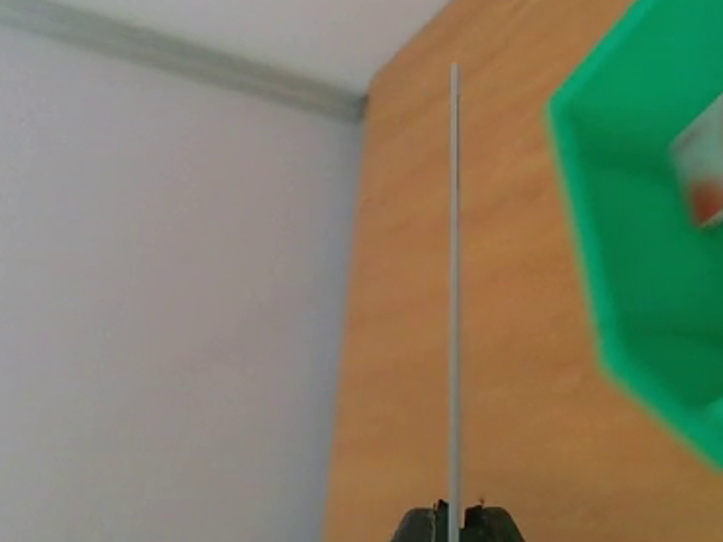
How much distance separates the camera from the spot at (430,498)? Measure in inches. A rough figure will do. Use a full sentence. Measured from the camera, the spot at (430,498) is 22 in away.
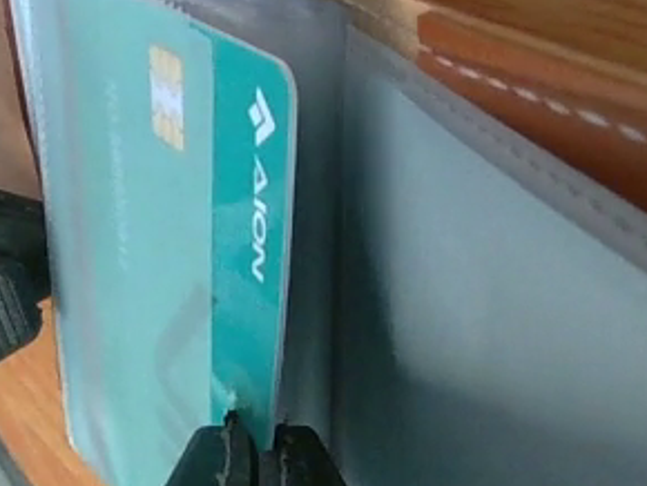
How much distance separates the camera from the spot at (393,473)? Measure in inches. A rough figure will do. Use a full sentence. Measured from the camera, the spot at (393,473) is 4 in away.
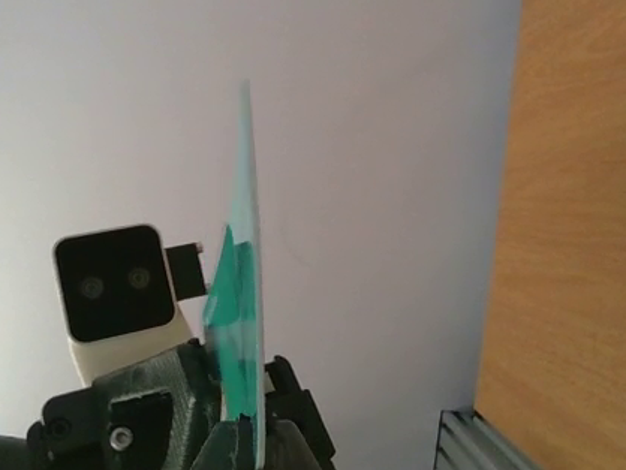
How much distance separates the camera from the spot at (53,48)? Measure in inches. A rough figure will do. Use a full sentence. Measured from the camera, the spot at (53,48) is 25 in away.
